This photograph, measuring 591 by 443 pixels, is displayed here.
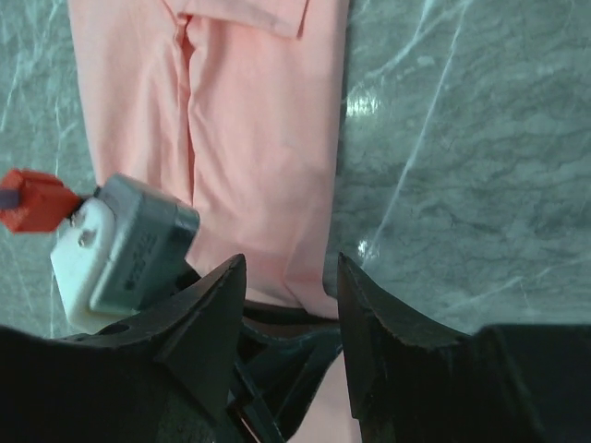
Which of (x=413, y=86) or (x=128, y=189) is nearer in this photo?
(x=128, y=189)

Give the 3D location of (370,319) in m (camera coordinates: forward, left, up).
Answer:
(0.083, -0.016, -0.023)

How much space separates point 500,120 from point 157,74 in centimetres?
23.3

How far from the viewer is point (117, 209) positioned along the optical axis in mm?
117

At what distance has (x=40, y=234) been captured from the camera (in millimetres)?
365

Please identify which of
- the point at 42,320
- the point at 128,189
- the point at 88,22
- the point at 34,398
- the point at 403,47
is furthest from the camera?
the point at 42,320

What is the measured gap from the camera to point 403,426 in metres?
0.06

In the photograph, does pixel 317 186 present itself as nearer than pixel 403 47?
No

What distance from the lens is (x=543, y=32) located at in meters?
0.18

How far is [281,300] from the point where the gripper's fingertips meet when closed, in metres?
0.11

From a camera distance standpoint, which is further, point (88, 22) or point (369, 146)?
point (88, 22)

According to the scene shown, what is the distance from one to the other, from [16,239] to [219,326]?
395 millimetres

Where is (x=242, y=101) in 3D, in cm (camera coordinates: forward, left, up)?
(24.6, 4.1, 8.1)

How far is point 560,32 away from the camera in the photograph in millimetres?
175

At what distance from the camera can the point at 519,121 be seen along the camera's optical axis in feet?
0.62

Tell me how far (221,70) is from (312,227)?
12.4cm

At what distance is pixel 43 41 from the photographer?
30.2 cm

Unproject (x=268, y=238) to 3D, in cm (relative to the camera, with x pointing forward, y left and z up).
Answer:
(25.7, 2.4, -1.3)

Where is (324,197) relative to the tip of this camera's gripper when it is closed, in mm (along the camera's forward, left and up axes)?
(86, -19, 33)

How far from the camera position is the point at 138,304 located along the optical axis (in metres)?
0.13

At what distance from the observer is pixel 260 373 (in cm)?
17.7

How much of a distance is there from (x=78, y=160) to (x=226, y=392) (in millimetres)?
289

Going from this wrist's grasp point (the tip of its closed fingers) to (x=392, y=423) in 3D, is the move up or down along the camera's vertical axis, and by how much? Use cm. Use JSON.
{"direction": "down", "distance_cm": 1.8}

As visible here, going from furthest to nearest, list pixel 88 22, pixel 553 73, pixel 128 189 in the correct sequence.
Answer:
pixel 88 22 → pixel 553 73 → pixel 128 189

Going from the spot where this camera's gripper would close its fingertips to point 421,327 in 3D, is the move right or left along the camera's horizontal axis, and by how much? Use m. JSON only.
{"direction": "right", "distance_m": 0.031}

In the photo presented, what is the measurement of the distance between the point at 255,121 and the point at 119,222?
0.487ft

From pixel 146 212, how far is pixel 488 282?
7.55 inches
